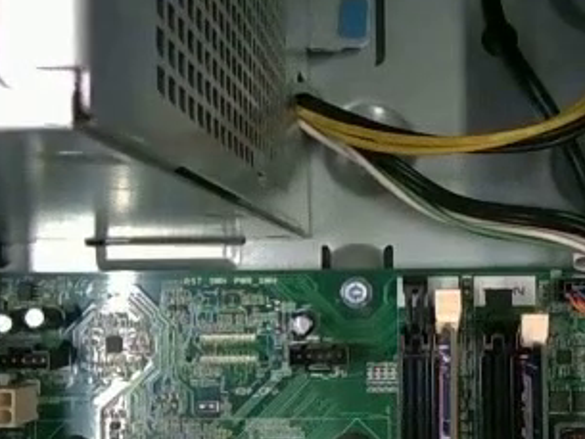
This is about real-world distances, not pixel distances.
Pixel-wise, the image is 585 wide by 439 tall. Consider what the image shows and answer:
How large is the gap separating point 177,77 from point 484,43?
141 mm

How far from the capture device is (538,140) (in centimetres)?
17.4

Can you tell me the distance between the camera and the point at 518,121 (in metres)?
0.209

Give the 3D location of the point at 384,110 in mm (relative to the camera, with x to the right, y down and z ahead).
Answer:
(26, -30, 216)

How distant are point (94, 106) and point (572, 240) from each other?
151mm

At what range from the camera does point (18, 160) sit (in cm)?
8.2

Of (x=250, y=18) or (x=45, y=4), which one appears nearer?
(x=45, y=4)

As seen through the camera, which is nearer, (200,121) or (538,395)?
(200,121)

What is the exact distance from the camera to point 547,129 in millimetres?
169

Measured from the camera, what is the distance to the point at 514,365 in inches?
7.19

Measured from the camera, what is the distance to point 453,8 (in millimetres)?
215

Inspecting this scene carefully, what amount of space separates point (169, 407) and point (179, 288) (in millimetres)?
32

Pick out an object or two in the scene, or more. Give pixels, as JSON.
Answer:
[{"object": "bundled cables", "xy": [559, 140]}]

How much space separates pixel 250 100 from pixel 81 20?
0.232 ft

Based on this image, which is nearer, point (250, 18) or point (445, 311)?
point (250, 18)

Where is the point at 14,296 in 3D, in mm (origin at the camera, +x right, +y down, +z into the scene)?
(-74, 21, 214)

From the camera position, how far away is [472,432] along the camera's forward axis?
0.590ft

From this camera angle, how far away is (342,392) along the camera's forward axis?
0.199 meters
